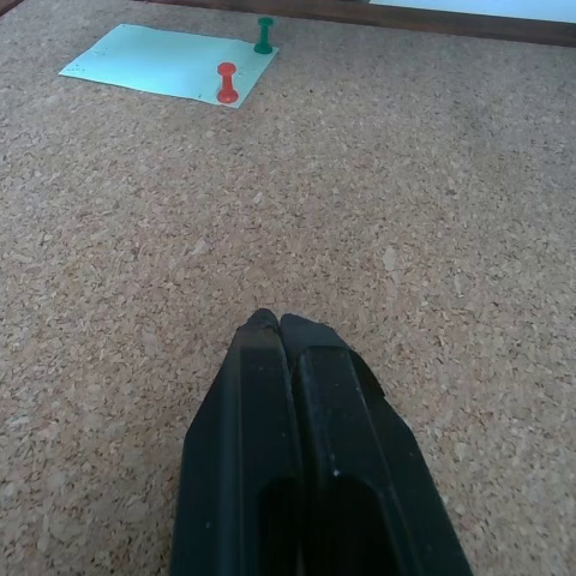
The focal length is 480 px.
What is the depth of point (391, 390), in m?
0.10
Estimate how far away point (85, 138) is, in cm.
15.7
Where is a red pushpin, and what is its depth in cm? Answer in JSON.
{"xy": [226, 82], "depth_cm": 16.7}
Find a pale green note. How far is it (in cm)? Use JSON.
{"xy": [169, 67], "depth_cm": 18.8}
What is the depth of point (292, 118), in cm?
16.4
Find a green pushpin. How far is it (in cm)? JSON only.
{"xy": [265, 33], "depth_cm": 19.1}
